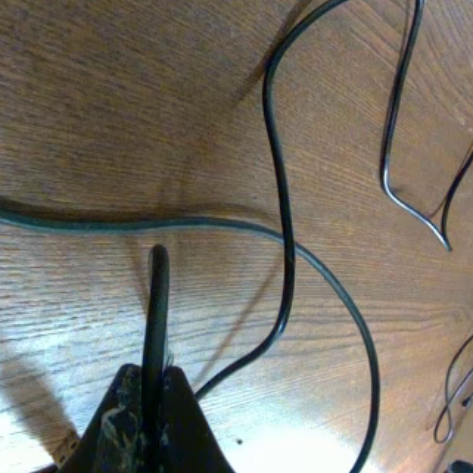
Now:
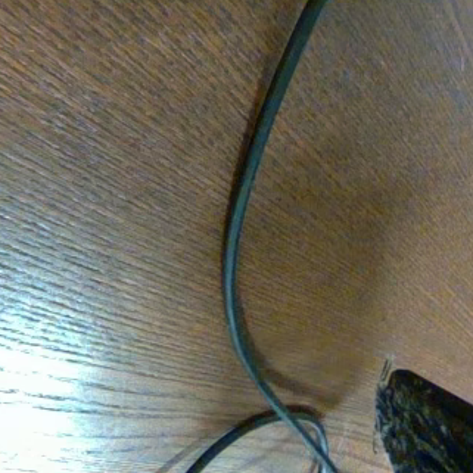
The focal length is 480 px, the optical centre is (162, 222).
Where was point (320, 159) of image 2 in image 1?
[86, 68]
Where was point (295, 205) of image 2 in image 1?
[83, 123]
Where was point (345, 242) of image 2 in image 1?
[164, 143]
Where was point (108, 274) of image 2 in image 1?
out of view
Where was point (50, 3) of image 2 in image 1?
out of view
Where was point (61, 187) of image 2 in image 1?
out of view
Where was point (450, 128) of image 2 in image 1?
out of view
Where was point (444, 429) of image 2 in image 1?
on the gripper
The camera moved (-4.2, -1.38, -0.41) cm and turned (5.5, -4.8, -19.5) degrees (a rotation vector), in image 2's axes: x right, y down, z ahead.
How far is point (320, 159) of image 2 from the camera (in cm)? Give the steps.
Same point in image 1: (86, 68)
Lens distortion: small
With the camera's turn undone = (86, 68) rotated by (-5.5, 4.8, 19.5) degrees = (174, 108)
Parallax in x = 174 - 320 = -146 px
Pixels from centre = 174 - 162 = 12 px
Depth = (focal length * move right - pixels from centre * move ahead) / parallax = (480 * (-4.2) - 12 * (-0.41)) / (-146) = (-2016 - (-4.92)) / (-146) = -2011.08 / (-146) = 13.8 cm
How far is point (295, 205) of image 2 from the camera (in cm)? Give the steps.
Same point in image 1: (83, 123)
Lens distortion: small
With the camera's turn undone = (83, 123) rotated by (-5.5, 4.8, 19.5) degrees = (153, 157)
Parallax in x = 153 - 295 = -142 px
Pixels from centre = 153 - 162 = -9 px
Depth = (focal length * move right - pixels from centre * move ahead) / parallax = (480 * (-4.2) - (-9) * (-0.41)) / (-142) = (-2016 - 3.69) / (-142) = -2019.69 / (-142) = 14.2 cm
